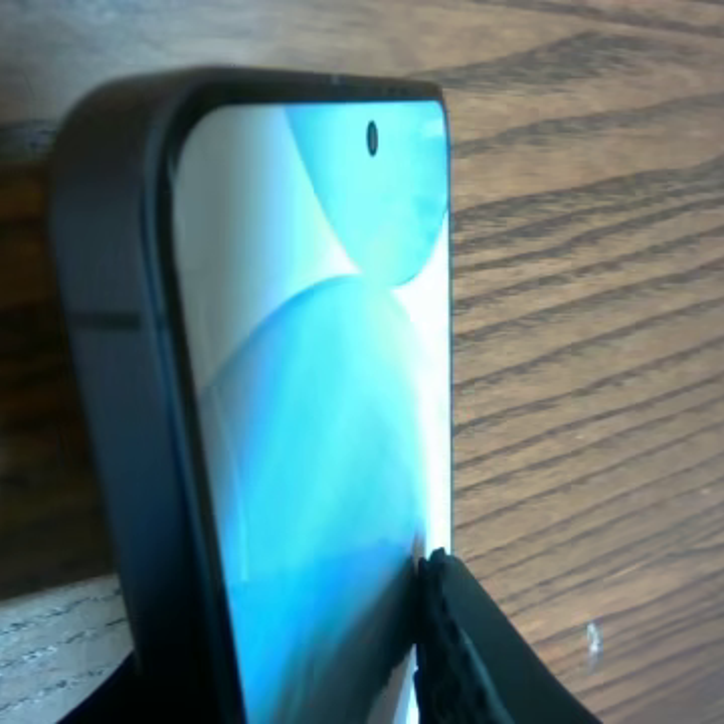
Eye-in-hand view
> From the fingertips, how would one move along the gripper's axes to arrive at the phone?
0.2 inches to the left, then 2.4 inches up, then 0.6 inches back
